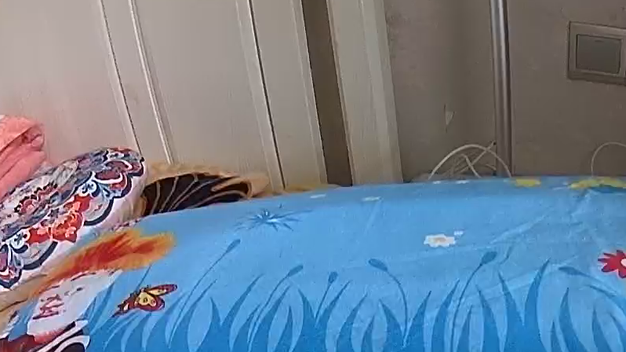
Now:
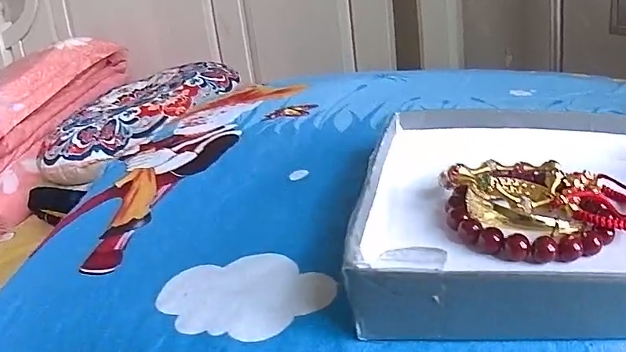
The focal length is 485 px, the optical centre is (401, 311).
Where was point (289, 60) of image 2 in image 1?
[202, 133]
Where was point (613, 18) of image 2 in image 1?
[571, 60]
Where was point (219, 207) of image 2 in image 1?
out of view
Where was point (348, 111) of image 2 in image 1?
[210, 300]
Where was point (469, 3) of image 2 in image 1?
[398, 53]
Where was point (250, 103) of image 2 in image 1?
[109, 271]
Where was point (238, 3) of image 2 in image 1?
[143, 70]
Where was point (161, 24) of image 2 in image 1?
[71, 95]
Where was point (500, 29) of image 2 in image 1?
[436, 82]
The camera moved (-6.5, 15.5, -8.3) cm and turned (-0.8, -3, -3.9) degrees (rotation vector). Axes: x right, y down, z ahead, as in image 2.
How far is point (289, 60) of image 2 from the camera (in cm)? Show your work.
In image 1: (202, 133)
Lens distortion: too large to triangulate
Depth ≈ 87.7 cm
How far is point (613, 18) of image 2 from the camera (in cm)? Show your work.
In image 1: (571, 60)
Lens distortion: too large to triangulate
Depth ≈ 67.5 cm
